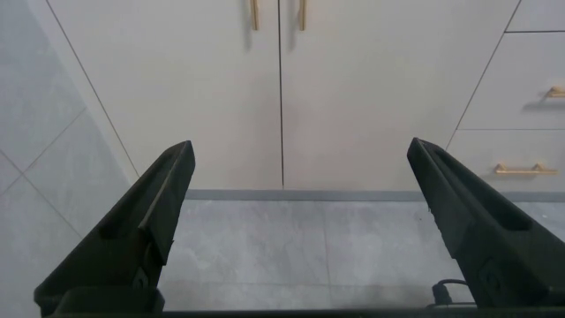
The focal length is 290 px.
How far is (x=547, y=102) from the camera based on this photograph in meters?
0.648

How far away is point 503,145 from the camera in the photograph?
0.733 m

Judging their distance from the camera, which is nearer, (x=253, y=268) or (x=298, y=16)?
(x=298, y=16)

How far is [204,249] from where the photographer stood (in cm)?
85.4

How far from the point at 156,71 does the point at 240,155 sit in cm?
28.3

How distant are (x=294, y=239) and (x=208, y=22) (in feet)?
2.055

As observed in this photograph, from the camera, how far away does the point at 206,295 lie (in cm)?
76.2

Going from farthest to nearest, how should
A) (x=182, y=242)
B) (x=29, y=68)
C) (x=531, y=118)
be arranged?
(x=182, y=242), (x=531, y=118), (x=29, y=68)

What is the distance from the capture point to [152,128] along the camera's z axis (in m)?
0.702

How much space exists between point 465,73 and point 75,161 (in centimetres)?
86.4

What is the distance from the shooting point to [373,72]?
596 mm

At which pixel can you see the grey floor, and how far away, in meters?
(300, 247), 0.855 meters

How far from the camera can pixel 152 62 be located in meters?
0.587

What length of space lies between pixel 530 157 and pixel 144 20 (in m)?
0.985

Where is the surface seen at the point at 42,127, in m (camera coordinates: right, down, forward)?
(-0.468, -0.069, 0.549)

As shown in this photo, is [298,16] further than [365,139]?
No

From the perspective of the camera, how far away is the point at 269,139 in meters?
0.724

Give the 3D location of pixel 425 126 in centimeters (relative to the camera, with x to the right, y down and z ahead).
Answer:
(34.0, -8.7, 68.9)
